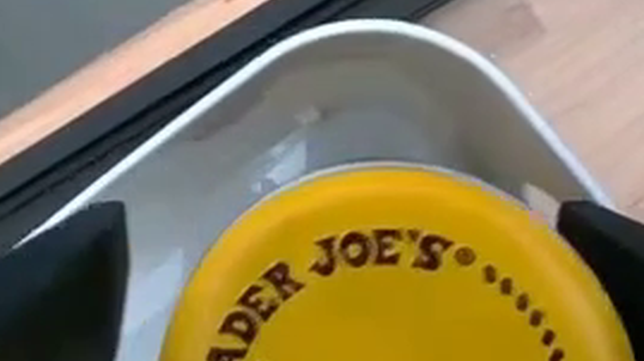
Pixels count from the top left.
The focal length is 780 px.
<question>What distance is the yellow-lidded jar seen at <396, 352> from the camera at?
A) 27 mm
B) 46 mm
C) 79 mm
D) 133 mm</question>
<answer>C</answer>
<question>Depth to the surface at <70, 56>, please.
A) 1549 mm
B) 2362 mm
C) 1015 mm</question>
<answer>C</answer>
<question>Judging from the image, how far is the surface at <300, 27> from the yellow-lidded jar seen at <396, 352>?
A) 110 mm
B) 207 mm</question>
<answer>A</answer>
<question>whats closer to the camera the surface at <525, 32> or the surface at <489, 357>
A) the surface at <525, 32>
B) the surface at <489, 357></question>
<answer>B</answer>
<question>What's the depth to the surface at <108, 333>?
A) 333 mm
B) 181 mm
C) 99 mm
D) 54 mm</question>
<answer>C</answer>
